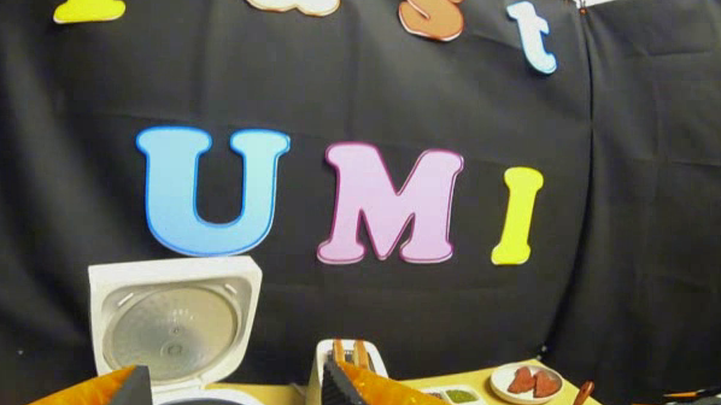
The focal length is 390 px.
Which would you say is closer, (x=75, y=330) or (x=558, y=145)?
(x=75, y=330)

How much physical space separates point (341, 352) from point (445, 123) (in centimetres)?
62.3

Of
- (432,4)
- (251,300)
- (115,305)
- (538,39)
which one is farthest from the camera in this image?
(538,39)

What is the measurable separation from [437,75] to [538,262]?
2.124 ft

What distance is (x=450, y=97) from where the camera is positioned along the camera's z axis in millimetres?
913

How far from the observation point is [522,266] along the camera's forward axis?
40.50 inches

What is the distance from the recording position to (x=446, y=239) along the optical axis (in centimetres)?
94.0

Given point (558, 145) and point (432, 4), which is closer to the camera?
point (432, 4)

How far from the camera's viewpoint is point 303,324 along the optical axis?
847 mm

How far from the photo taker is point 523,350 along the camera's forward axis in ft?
3.551

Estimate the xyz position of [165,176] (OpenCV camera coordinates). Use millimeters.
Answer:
(-397, -61, 719)

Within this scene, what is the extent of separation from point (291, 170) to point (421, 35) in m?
0.511

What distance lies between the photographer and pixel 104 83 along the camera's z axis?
0.654m

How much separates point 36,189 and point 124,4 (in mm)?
531

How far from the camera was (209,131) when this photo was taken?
0.746 meters

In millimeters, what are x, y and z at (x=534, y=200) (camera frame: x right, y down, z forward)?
(502, -3, 1019)

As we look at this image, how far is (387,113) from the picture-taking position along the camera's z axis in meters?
0.867

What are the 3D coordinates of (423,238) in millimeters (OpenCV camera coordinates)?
(155, 95, 920)

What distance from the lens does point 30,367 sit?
0.610 m

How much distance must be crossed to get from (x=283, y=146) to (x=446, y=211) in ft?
1.402

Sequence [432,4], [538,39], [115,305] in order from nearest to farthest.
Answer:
1. [115,305]
2. [432,4]
3. [538,39]

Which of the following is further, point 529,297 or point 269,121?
point 529,297

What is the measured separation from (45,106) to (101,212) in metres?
0.308
